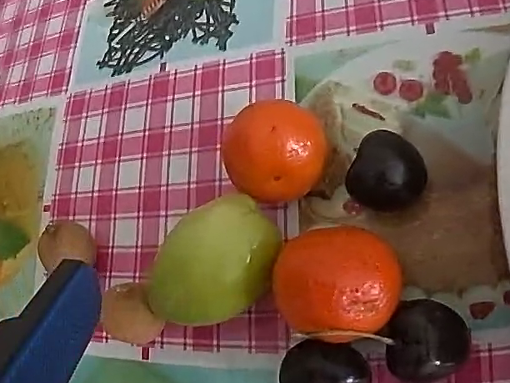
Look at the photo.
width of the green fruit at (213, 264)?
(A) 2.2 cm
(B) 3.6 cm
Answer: B
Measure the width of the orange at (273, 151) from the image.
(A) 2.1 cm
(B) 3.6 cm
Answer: B
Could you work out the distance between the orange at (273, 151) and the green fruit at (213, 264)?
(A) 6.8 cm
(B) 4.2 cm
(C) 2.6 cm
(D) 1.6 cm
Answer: B
